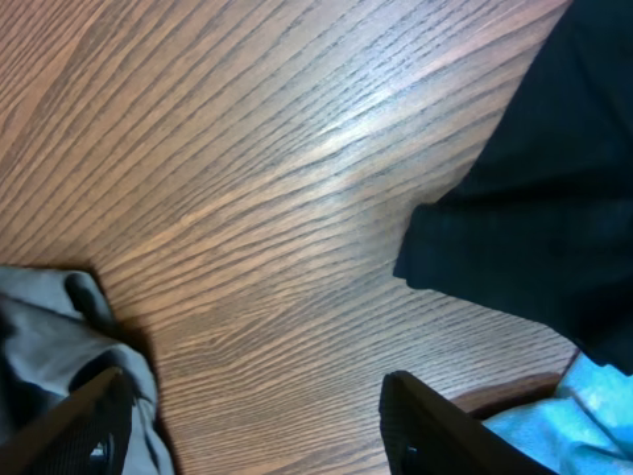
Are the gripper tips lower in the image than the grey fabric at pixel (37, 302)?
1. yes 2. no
1
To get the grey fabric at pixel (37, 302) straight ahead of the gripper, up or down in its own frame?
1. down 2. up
1
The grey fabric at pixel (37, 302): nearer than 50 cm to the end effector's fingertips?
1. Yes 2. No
1
